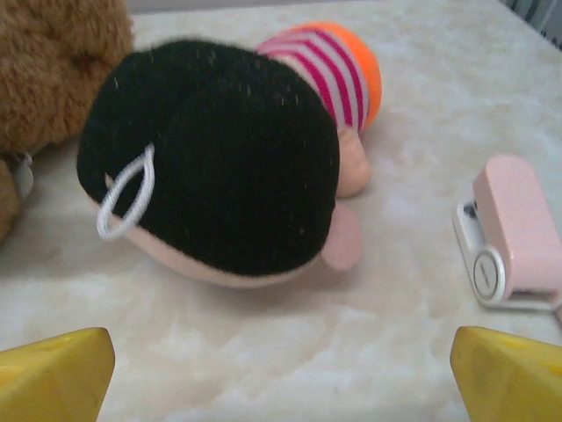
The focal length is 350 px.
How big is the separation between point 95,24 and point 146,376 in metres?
0.204

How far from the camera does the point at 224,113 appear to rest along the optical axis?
11.1cm

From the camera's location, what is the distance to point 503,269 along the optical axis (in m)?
0.144

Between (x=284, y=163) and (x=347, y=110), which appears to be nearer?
(x=284, y=163)

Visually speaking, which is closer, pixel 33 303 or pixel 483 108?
pixel 33 303

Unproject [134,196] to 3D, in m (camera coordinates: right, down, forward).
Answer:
(-0.048, -0.006, 0.113)

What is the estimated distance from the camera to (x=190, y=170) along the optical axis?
10.3cm

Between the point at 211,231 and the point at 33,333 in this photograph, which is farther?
the point at 33,333

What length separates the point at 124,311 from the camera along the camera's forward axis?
0.537 ft

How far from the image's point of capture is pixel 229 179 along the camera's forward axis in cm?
10.6

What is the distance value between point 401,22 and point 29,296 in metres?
0.399

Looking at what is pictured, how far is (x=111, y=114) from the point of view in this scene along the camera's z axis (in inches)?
4.67

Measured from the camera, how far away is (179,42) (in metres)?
0.131

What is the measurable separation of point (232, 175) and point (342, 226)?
0.210 feet

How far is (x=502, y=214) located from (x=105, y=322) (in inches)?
7.33

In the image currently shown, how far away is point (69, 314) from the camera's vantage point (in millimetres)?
164

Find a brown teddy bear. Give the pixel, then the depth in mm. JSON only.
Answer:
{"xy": [53, 71], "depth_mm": 200}

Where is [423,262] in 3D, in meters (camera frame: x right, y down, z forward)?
(0.072, 0.024, 0.174)

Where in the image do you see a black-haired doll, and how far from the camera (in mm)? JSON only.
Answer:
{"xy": [220, 158], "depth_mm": 104}
